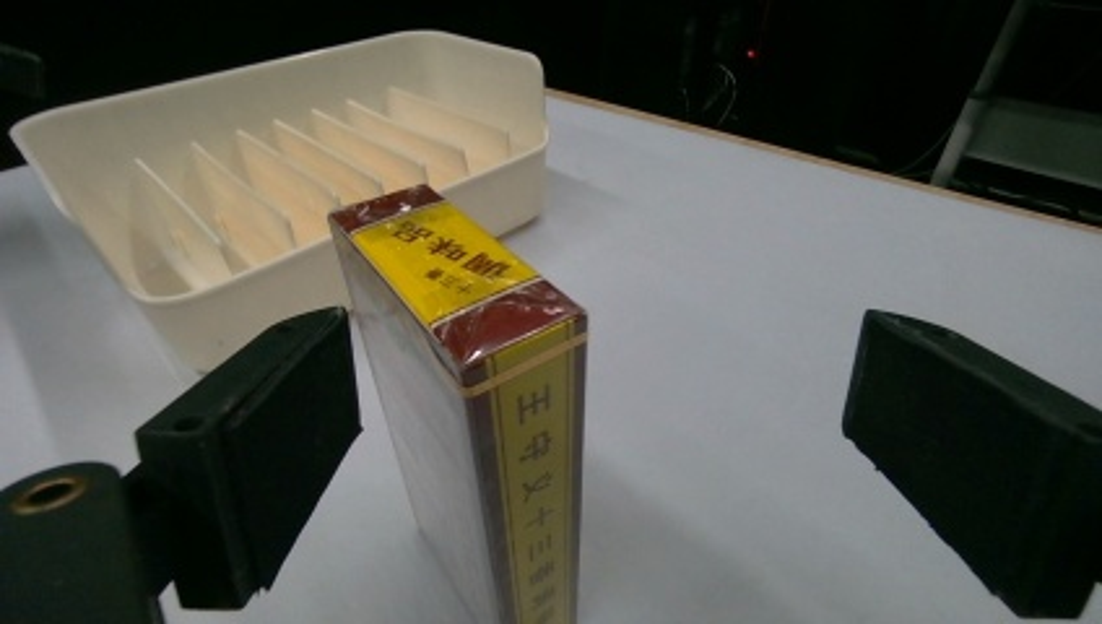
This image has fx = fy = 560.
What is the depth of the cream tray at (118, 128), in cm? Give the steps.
Physical size ≈ 22.9 cm
Edge pixels: (97, 248), (544, 149)
Size in pixels = √((544 - 97)² + (248 - 149)²) = 458 px
Distance = focal length × physical size / size in pixels = 560 × 22.9 / 458 = 28.0 cm
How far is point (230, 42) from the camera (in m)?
0.794
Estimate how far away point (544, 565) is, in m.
0.124
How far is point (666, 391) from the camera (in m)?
0.234
